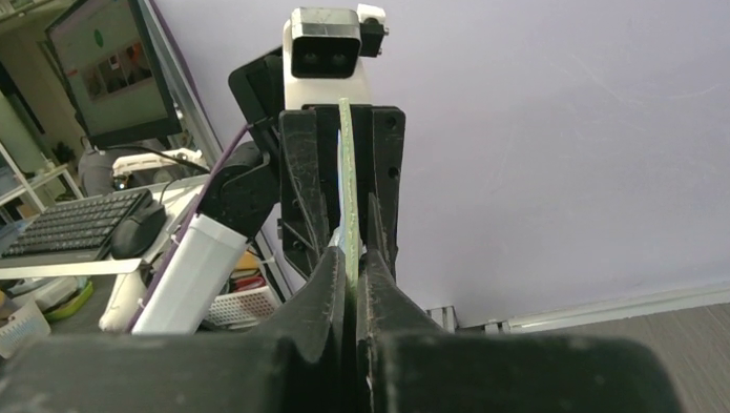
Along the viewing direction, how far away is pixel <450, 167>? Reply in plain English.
The depth is 728mm.
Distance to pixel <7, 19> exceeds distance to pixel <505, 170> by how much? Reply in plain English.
Around 3322mm, I think.
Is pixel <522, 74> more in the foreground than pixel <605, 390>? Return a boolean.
false
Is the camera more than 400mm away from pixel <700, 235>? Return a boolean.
true
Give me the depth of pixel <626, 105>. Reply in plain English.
Looks like 647mm.
